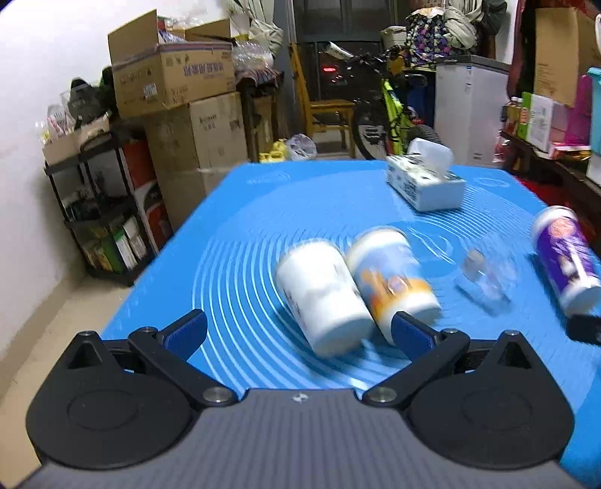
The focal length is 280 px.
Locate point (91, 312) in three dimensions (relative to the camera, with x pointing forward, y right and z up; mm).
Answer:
(842, -809, -255)

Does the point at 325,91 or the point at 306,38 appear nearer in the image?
the point at 306,38

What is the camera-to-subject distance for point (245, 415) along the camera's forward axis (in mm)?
52

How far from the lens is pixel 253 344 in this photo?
0.227 meters

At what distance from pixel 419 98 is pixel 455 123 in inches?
25.15

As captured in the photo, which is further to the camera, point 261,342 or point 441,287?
point 441,287

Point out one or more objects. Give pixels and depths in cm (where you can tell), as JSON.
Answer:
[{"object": "blue-and-orange paper cup", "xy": [392, 276], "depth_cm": 20.7}, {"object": "white paper cup", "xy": [321, 296], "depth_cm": 19.8}, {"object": "clear plastic cup", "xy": [484, 276]}, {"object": "purple printed cup", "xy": [567, 260]}, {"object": "blue mat", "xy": [239, 233], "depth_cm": 38.0}, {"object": "tissue box", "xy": [425, 184], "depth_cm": 36.8}]

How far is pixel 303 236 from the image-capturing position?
361 millimetres

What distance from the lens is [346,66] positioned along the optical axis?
44.73 inches

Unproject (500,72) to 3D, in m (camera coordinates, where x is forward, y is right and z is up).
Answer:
(0.921, 0.983, 0.855)

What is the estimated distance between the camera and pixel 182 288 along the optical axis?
29.1 cm

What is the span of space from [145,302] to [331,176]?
400 millimetres

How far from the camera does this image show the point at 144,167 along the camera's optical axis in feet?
3.124

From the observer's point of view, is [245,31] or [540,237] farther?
[245,31]

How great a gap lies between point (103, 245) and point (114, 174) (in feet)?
0.904

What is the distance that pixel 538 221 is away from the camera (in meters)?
0.251

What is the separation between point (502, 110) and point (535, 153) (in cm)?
44.8

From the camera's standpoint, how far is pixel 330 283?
8.05 inches
